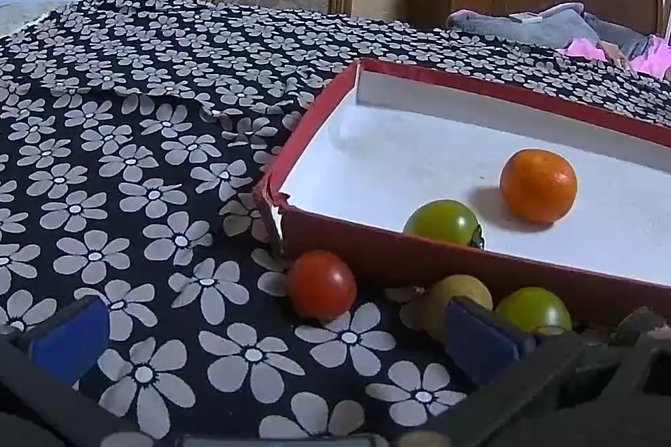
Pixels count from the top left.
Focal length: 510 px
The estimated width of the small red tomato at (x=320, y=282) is 25 millimeters.
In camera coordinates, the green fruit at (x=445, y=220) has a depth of 201 millimeters.
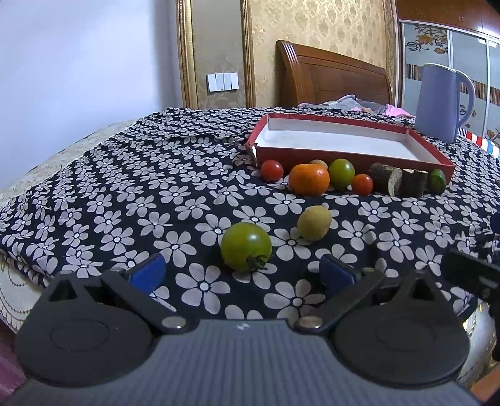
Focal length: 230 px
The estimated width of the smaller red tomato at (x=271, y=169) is 27 millimeters.
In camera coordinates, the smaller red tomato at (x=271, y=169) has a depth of 276 millimeters.
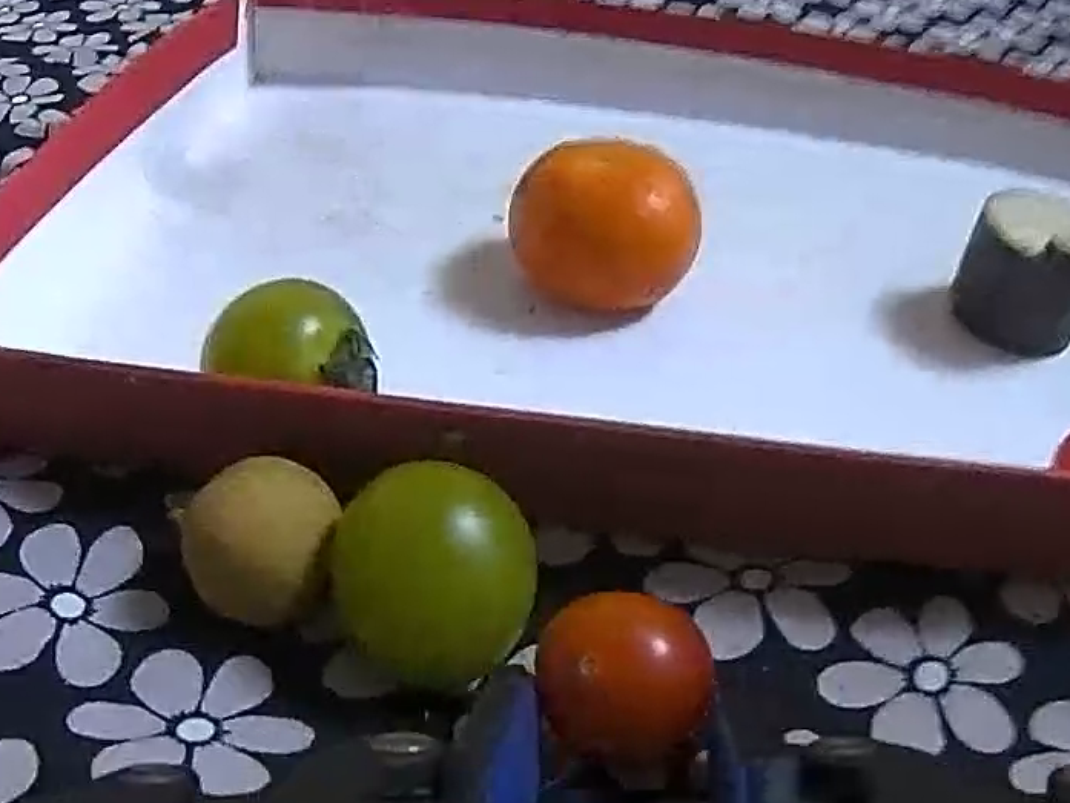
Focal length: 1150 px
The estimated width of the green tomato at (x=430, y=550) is 33 millimeters.
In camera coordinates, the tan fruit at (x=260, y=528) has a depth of 175 millimeters.
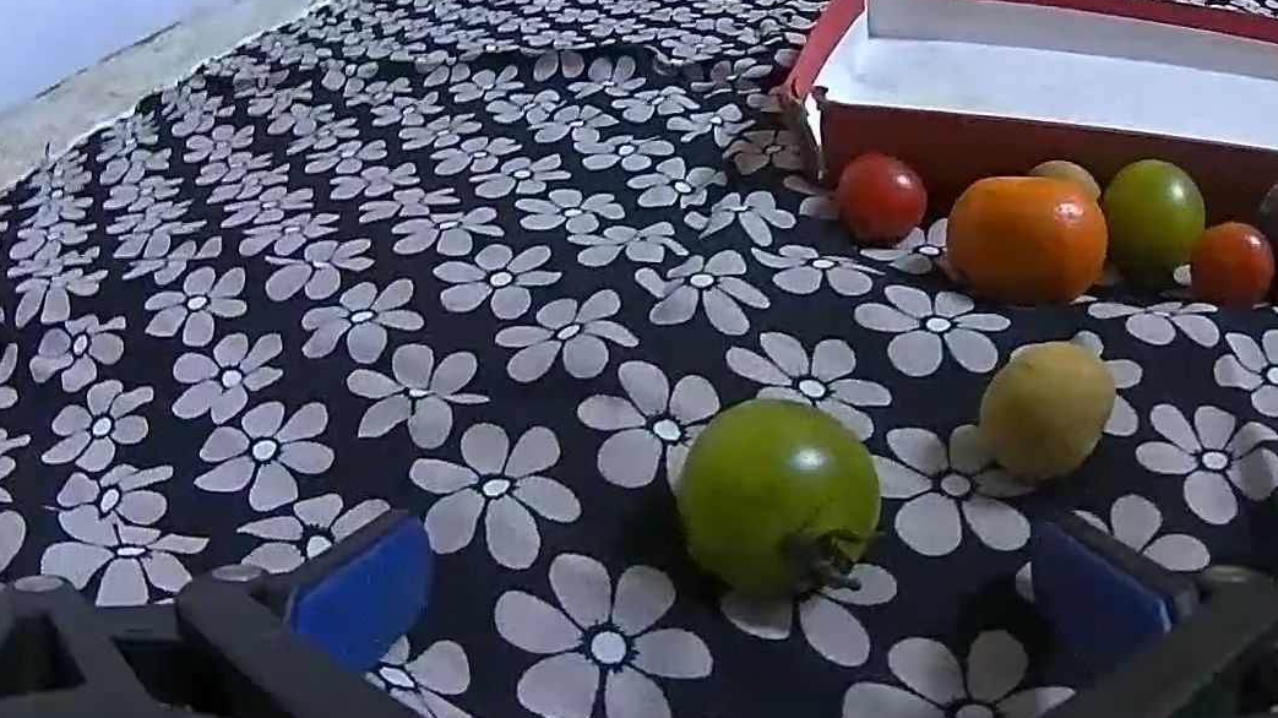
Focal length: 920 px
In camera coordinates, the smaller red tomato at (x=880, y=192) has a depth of 275 millimeters.
